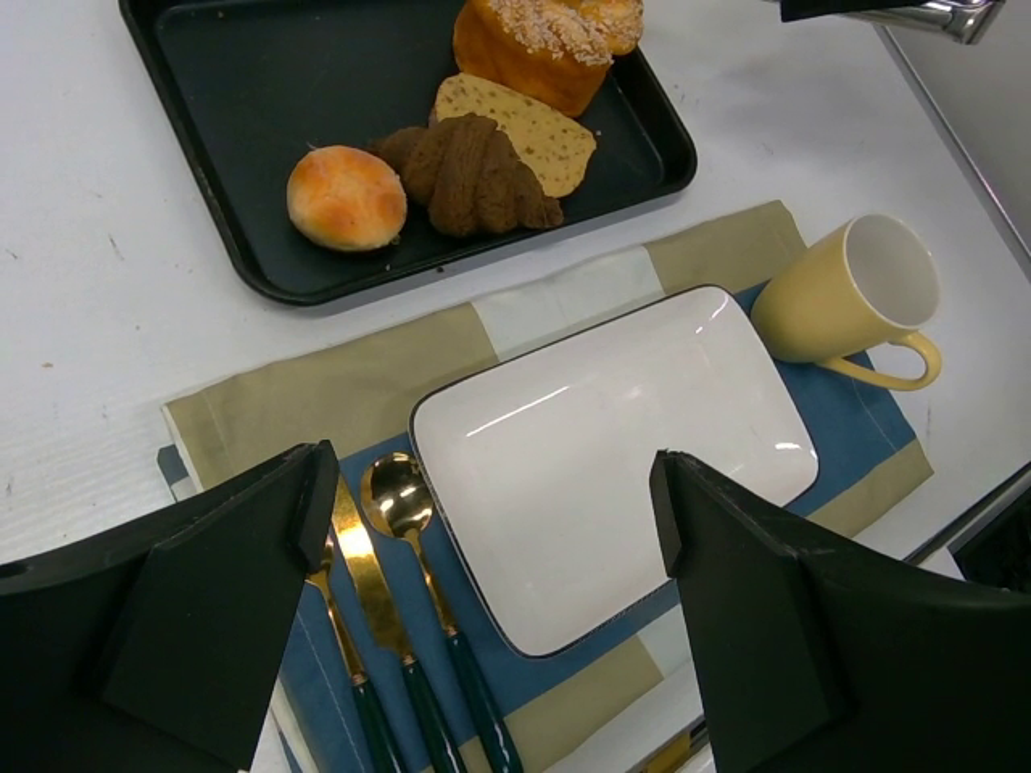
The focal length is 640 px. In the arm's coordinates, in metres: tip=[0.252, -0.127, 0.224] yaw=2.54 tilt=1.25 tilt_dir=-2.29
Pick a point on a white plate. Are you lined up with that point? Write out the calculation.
White plate: at (538, 446)
Spot straight below the gripper: (374, 551)
Error right in the image: about 0.087 m
Error up in the image: about 0.061 m
Image right, in the arm's axes = (cos(yaw), sin(yaw)) = (cos(2.54), sin(2.54)) = (-0.824, 0.566)
Image up, in the arm's axes = (-sin(yaw), cos(yaw)) = (-0.566, -0.824)
Move = error right * image right + error up * image up = 0.087 * (-0.824, 0.566) + 0.061 * (-0.566, -0.824) = (-0.106, -0.001) m
Target = tip + move = (0.252, -0.127) + (-0.106, -0.001) = (0.146, -0.128) m
Distance to move = sqrt((-0.106)^2 + (-0.001)^2) = 0.106 m
Lined up (within 0.02 m)? 0.106 >= 0.02, so no
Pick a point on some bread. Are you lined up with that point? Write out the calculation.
Bread: at (345, 197)
Spot straight below the gripper: (374, 551)
Error right in the image: about -0.037 m
Error up in the image: about 0.188 m
Image right, in the arm's axes = (cos(yaw), sin(yaw)) = (cos(2.54), sin(2.54)) = (-0.824, 0.566)
Image up, in the arm's axes = (-sin(yaw), cos(yaw)) = (-0.566, -0.824)
Move = error right * image right + error up * image up = -0.037 * (-0.824, 0.566) + 0.188 * (-0.566, -0.824) = (-0.076, -0.176) m
Target = tip + move = (0.252, -0.127) + (-0.076, -0.176) = (0.176, -0.303) m
Distance to move = sqrt((-0.076)^2 + (-0.176)^2) = 0.192 m
Lined up (within 0.02 m)? 0.192 >= 0.02, so no
